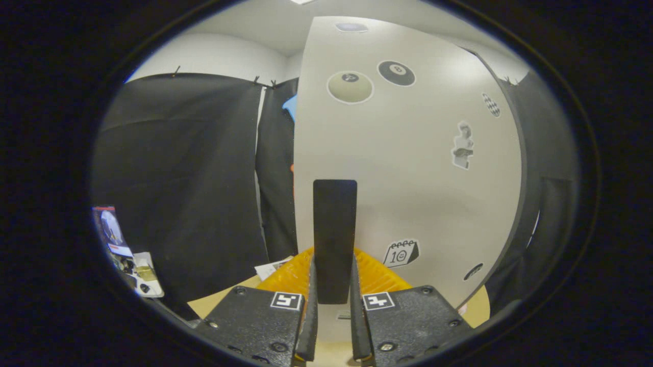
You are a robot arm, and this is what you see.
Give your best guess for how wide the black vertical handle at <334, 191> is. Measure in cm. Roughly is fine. That'd be about 3 cm.
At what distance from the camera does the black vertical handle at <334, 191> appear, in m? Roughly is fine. That's 0.12 m.
